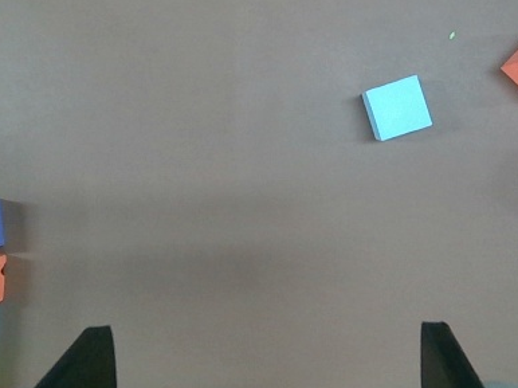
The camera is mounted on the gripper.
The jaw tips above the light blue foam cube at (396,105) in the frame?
No.
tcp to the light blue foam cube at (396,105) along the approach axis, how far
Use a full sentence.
The approach depth from the fingertips to the light blue foam cube at (396,105) is about 41.3 centimeters.
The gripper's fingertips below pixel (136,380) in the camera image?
No.
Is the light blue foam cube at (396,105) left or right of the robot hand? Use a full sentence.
Aligning the TCP with the light blue foam cube at (396,105) requires a shift to the right.
